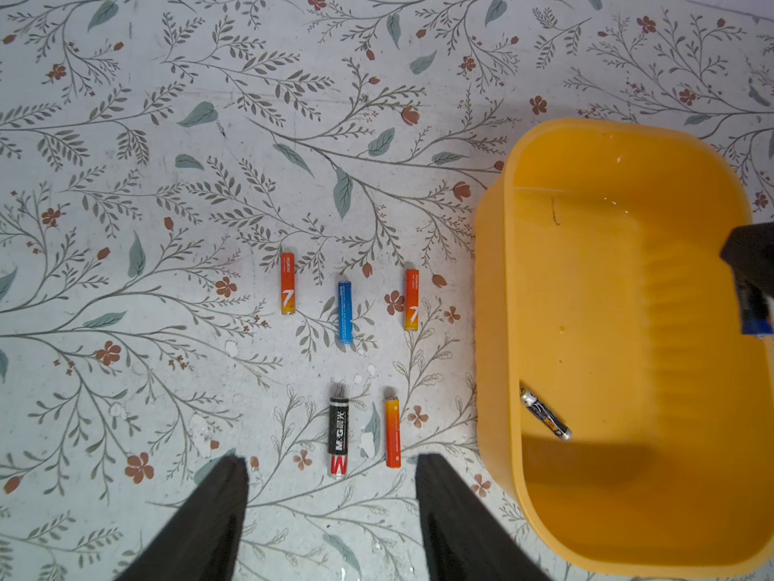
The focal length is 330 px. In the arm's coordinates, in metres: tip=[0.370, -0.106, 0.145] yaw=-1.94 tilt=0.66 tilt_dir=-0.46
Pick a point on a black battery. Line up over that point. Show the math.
Black battery: at (338, 436)
Going straight down, the gripper lands at: (328, 403)
Error right in the image ≈ 0.008 m
Error up in the image ≈ -0.020 m
Image right, in the arm's axes = (cos(yaw), sin(yaw)) = (cos(-1.94), sin(-1.94)) = (-0.361, -0.933)
Image up, in the arm's axes = (-sin(yaw), cos(yaw)) = (0.933, -0.361)
Move = error right × image right + error up × image up = 0.008 × (-0.361, -0.933) + (-0.020) × (0.933, -0.361) = (-0.022, 0.000) m
New position = tip + move = (0.370, -0.106) + (-0.022, 0.000) = (0.348, -0.106) m
Length of the move = √((-0.022)² + 0.000²) = 0.022 m
Lined up before the move (within 0.02 m)? 0.022 ≥ 0.02, so no
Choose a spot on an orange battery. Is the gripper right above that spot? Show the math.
Orange battery: at (392, 432)
Going straight down, the gripper lands at: (328, 403)
Error right in the image ≈ 0.045 m
Error up in the image ≈ -0.018 m
Image right, in the arm's axes = (cos(yaw), sin(yaw)) = (cos(-1.94), sin(-1.94)) = (-0.361, -0.933)
Image up, in the arm's axes = (-sin(yaw), cos(yaw)) = (0.933, -0.361)
Move = error right × image right + error up × image up = 0.045 × (-0.361, -0.933) + (-0.018) × (0.933, -0.361) = (-0.033, -0.035) m
New position = tip + move = (0.370, -0.106) + (-0.033, -0.035) = (0.337, -0.141) m
Length of the move = √((-0.033)² + (-0.035)²) = 0.048 m
Lined up (within 0.02 m)? 0.048 ≥ 0.02, so no
